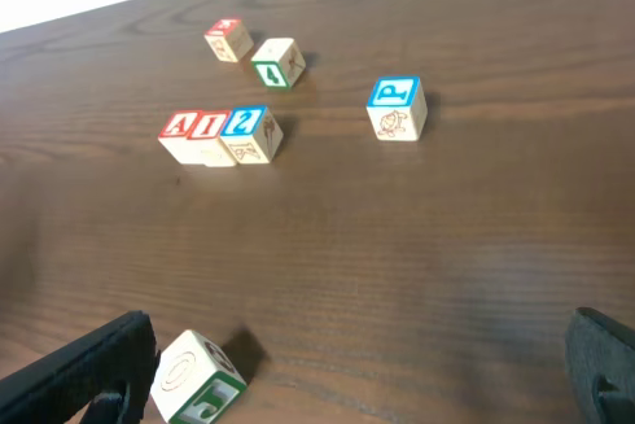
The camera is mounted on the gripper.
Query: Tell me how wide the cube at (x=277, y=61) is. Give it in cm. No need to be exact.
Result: about 4 cm
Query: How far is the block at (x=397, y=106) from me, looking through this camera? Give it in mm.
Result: about 262 mm
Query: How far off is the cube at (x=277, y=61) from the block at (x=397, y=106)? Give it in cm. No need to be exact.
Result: about 13 cm
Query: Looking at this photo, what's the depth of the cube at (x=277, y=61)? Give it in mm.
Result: about 342 mm
